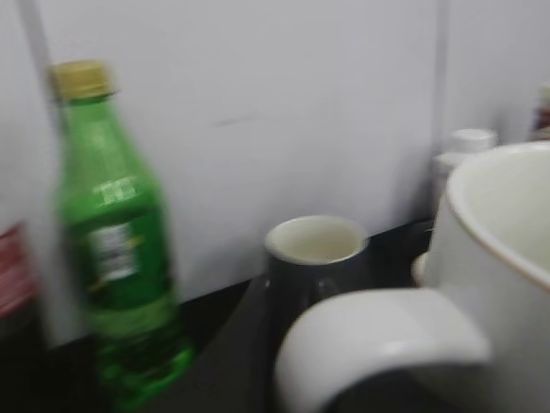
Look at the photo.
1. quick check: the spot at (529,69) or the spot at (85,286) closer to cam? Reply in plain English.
Pretty sure it's the spot at (85,286).
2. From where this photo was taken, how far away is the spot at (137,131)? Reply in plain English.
The camera is 37.3 centimetres from the spot at (137,131).
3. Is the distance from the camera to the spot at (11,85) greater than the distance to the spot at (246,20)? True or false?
false
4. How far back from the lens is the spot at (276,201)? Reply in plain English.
It's about 46.6 centimetres away.
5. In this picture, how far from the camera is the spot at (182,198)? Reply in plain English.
I'd say 41.3 centimetres.
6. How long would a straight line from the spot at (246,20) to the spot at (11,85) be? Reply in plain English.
That's roughly 18.6 centimetres.
